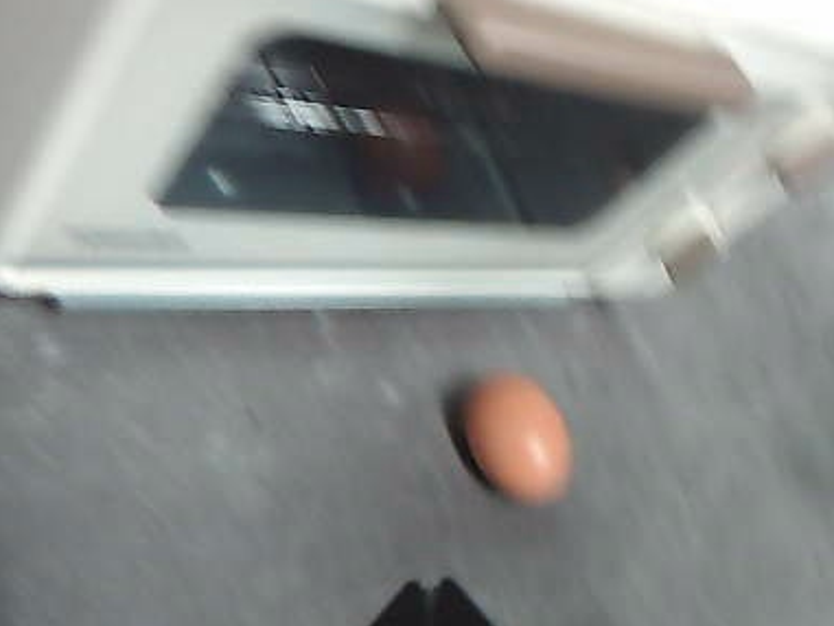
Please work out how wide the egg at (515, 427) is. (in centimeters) 4.5
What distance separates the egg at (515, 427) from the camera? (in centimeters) 43.6
